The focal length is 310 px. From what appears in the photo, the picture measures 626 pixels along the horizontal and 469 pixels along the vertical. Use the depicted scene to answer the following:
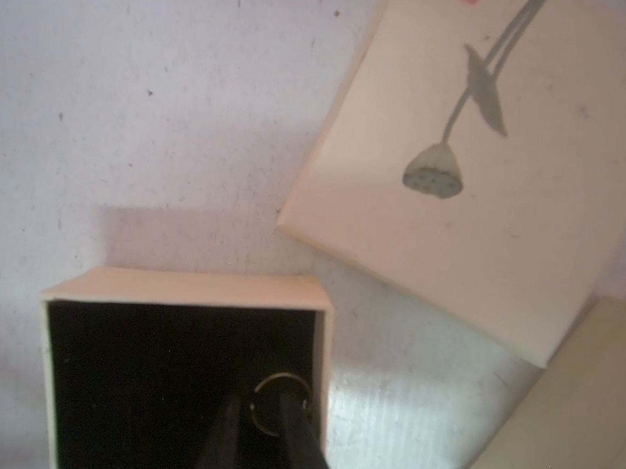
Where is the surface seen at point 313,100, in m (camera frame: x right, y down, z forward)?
(-0.001, -0.045, 0.114)

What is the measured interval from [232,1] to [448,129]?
0.280 ft

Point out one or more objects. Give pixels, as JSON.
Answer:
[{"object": "open box", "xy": [184, 289]}]

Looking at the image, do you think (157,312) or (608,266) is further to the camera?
(608,266)

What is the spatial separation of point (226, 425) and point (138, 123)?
0.101 metres

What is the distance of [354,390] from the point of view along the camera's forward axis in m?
0.127

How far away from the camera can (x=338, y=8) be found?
0.370 ft

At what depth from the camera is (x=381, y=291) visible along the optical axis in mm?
125

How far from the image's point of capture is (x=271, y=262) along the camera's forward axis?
4.68 inches

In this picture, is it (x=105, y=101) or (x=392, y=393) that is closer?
(x=105, y=101)

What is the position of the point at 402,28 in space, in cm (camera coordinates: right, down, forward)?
(2.6, -5.9, 10.1)

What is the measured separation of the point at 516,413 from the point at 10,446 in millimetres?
205

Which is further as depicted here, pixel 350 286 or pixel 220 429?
pixel 350 286

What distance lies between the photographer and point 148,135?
10.9 centimetres

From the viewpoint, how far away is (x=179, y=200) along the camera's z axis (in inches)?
4.42

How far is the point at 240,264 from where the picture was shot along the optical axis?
11.7 centimetres

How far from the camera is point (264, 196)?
11.6 centimetres

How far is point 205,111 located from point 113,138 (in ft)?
0.122
